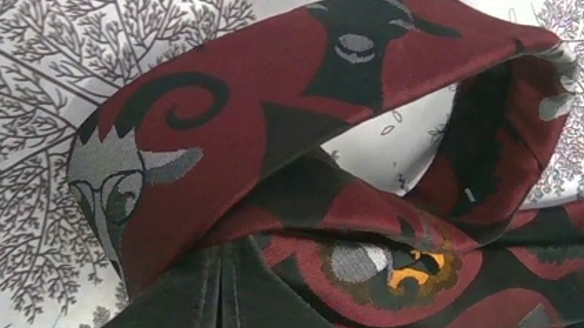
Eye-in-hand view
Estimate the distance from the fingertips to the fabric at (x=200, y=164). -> 1.4 in, roughly.
